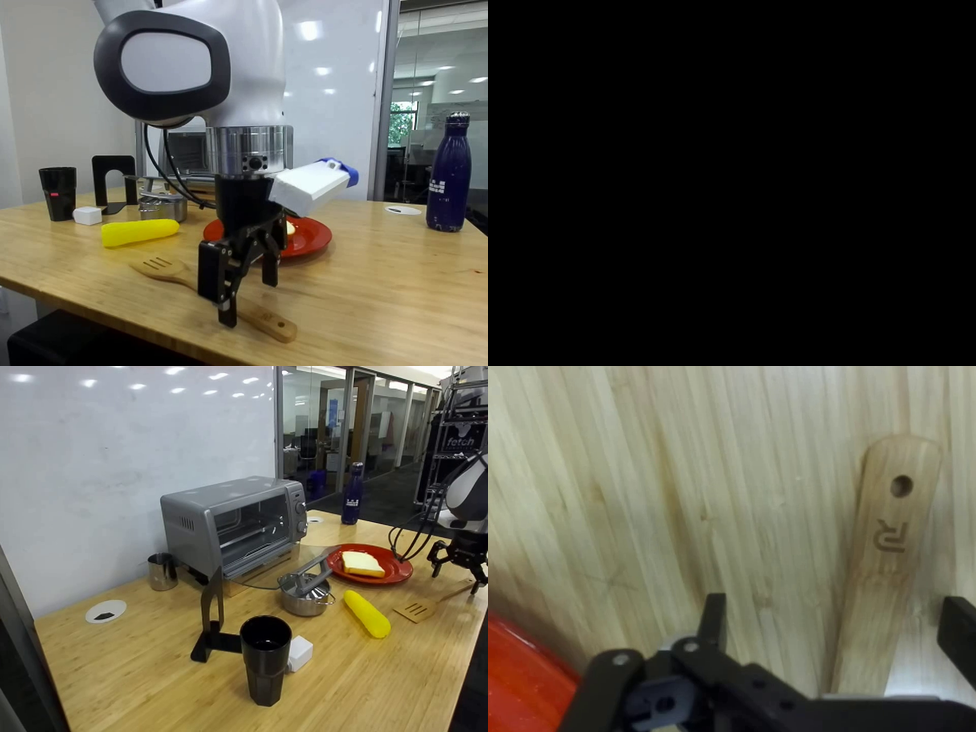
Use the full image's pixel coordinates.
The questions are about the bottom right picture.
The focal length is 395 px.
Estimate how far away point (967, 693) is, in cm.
17.2
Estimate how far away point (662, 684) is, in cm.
11.0
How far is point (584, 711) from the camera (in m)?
0.088
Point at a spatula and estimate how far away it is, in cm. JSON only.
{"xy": [880, 607], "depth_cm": 15.1}
